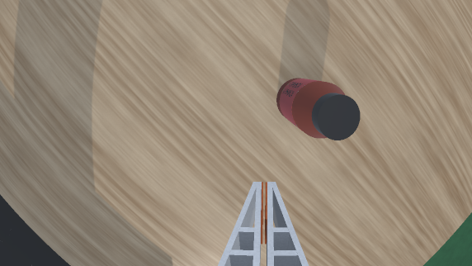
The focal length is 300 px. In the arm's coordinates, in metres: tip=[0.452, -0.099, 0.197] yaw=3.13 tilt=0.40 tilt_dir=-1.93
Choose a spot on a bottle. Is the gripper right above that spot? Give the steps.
Bottle: at (318, 108)
Going straight down, the gripper lands at: (237, 119)
Gap right in the image ≈ 0.045 m
Gap up in the image ≈ 0.025 m
Image right, in the arm's axes = (cos(yaw), sin(yaw)) = (cos(3.13), sin(3.13)) = (-1.000, 0.012)
Image up, in the arm's axes = (-sin(yaw), cos(yaw)) = (-0.012, -1.000)
Move = gap right × image right + gap up × image up = 0.045 × (-1.000, 0.012) + 0.025 × (-0.012, -1.000) = (-0.045, -0.024) m
New position = tip + move = (0.452, -0.099) + (-0.045, -0.024) = (0.407, -0.123) m
Distance to move = √((-0.045)² + (-0.024)²) = 0.051 m
Lined up (within 0.02 m)? 0.051 ≥ 0.02, so no
